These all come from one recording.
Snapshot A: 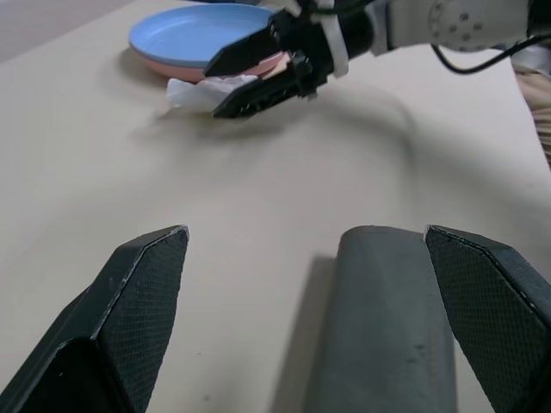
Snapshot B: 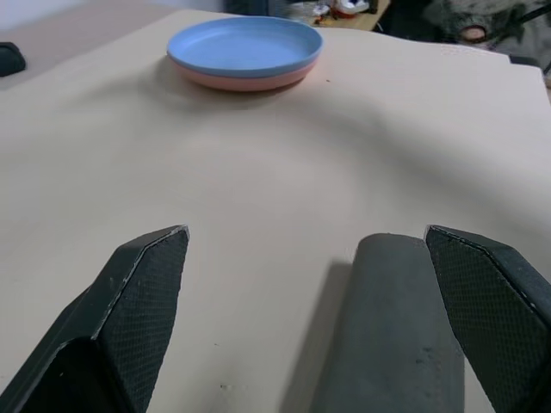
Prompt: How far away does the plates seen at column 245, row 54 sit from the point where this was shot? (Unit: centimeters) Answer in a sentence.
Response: From the viewpoint of this photo, the plates seen at column 245, row 54 are 46.7 cm away.

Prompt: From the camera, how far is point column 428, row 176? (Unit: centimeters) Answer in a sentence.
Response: The distance between the lens and point column 428, row 176 is 28.7 cm.

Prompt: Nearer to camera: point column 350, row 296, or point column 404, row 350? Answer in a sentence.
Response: Looking at point column 350, row 296 and point column 404, row 350, what sits nearer the lens is point column 404, row 350.

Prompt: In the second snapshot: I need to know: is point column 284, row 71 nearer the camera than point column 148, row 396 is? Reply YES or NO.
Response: NO

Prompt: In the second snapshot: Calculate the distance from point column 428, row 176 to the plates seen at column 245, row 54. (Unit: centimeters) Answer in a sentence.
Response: Between point column 428, row 176 and the plates seen at column 245, row 54, the distance is 30.8 cm.

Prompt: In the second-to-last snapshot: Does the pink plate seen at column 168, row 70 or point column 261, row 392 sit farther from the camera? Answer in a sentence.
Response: Comparing the pink plate seen at column 168, row 70 with point column 261, row 392, the object at greater depth is the pink plate seen at column 168, row 70.

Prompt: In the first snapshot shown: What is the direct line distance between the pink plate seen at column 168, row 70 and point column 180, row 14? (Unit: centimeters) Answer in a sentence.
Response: The segment joining the pink plate seen at column 168, row 70 and point column 180, row 14 has a length of 17.4 cm.

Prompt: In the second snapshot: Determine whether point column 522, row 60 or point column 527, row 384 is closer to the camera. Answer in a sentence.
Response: Between point column 522, row 60 and point column 527, row 384, the one more in the foreground is point column 527, row 384.

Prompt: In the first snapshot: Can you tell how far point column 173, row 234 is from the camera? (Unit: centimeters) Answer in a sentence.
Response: The z-distance from the camera to point column 173, row 234 is 9.2 cm.

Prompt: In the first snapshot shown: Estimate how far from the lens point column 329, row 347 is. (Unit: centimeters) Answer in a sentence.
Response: Judging by eye, point column 329, row 347 is 14.7 cm from the camera.

